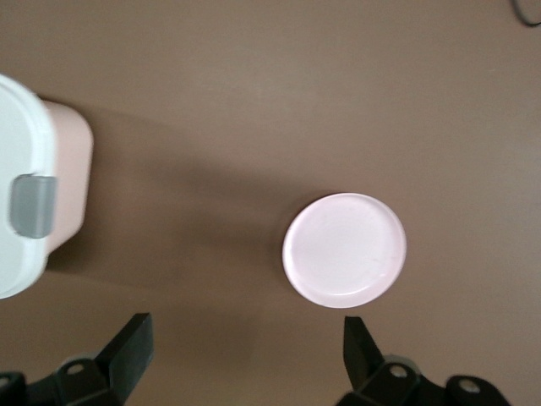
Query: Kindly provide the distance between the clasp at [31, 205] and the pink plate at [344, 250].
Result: ~40.5 cm
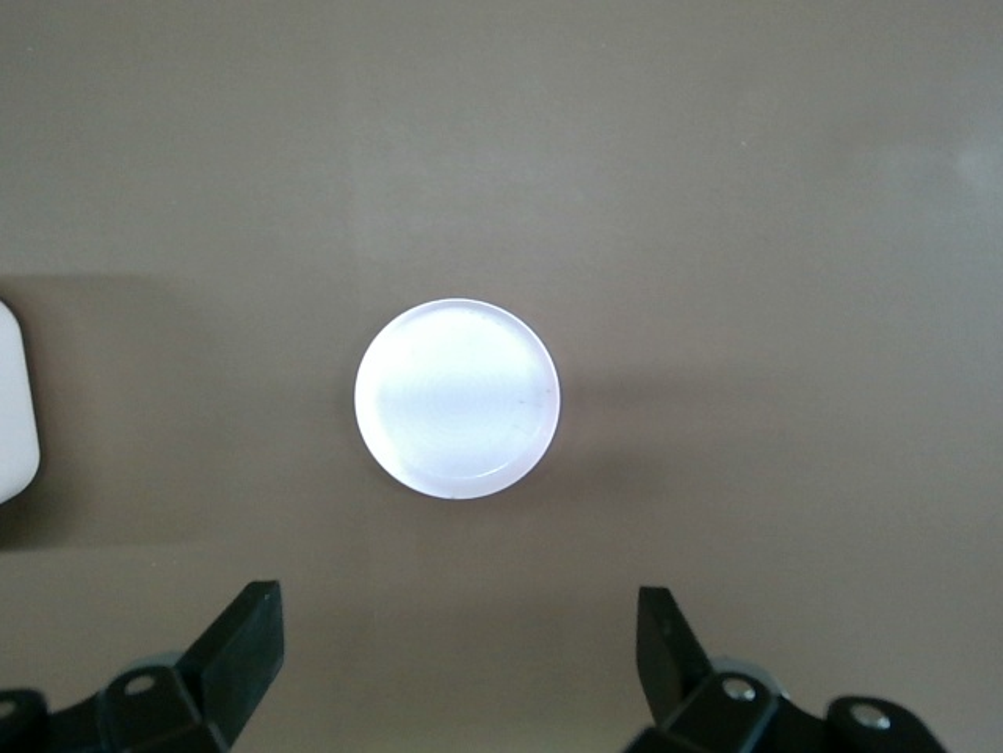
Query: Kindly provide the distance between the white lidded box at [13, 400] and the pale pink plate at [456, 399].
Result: ~38.6 cm
